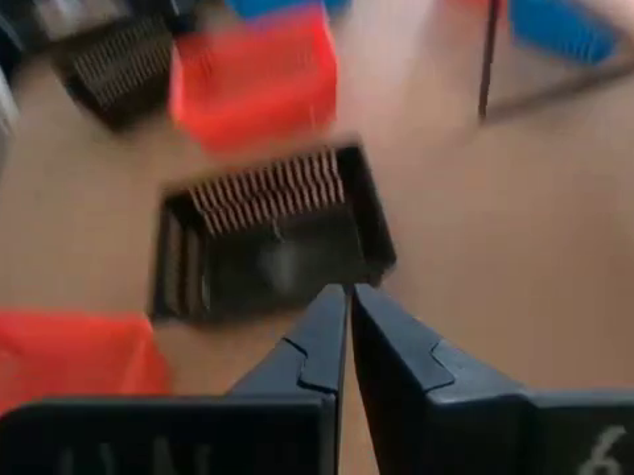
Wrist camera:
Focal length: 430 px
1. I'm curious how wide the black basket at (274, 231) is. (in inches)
3.9 inches
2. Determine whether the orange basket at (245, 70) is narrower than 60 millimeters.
no
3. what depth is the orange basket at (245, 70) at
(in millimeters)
418 millimeters
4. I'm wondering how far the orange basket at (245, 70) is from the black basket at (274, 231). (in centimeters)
18.7 centimeters
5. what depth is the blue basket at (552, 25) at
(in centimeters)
35.4 centimeters
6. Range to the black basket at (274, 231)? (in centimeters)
32.8 centimeters
